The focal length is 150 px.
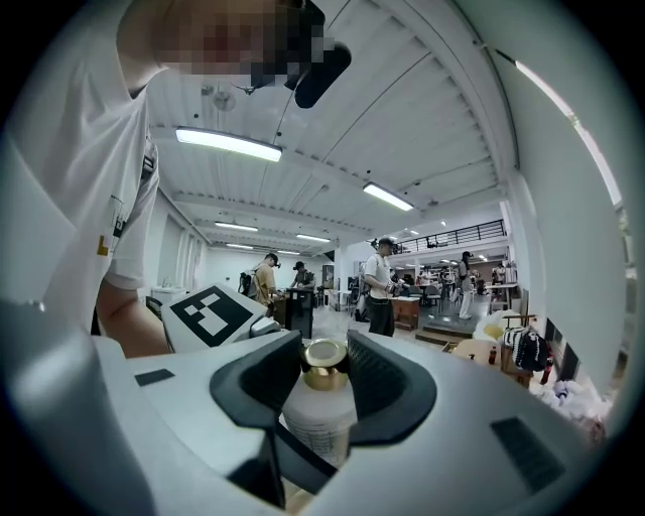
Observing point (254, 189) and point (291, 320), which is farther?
point (254, 189)

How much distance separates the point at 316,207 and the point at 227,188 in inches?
80.23

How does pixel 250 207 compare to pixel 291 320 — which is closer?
pixel 291 320

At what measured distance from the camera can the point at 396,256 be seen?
4960 millimetres

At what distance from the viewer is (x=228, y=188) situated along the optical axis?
2668 millimetres

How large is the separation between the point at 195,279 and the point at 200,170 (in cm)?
461.0

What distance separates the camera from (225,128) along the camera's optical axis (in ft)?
4.335

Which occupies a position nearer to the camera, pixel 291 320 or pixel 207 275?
pixel 291 320

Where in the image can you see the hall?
(383,287)

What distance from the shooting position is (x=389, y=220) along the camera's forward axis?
13.379 ft

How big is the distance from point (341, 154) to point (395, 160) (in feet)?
2.675

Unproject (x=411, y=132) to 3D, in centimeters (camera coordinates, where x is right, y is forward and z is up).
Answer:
(102.6, 138.8, 147.8)

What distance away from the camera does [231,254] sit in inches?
202.39

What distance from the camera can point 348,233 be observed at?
497.9 centimetres

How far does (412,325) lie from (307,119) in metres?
4.373

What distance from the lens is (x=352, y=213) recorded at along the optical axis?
12.546ft

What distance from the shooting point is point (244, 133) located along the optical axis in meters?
1.459

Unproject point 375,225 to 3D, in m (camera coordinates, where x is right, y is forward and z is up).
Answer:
(1.510, 4.516, 0.923)

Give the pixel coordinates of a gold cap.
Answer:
(325, 366)
